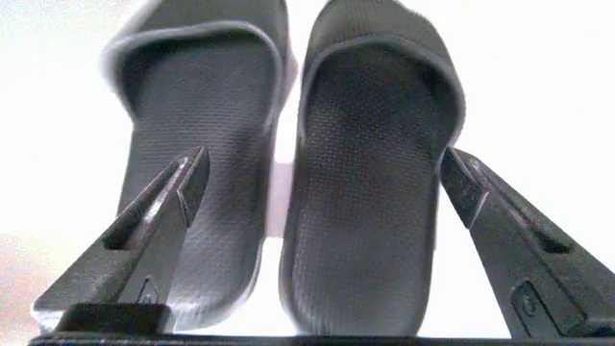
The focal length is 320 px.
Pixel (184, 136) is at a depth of 154 millimeters.
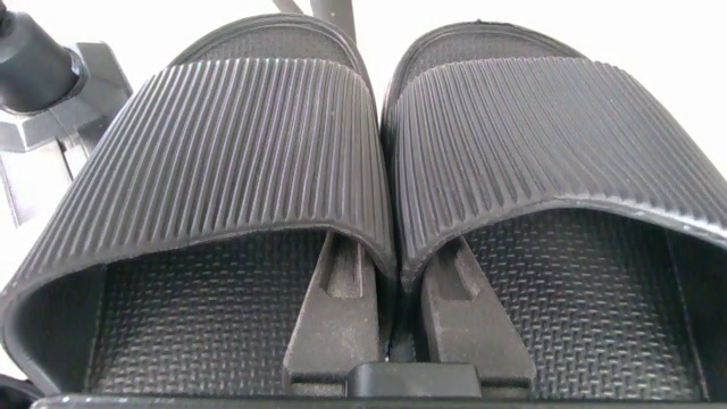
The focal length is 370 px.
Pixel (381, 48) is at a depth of 458 millimeters.
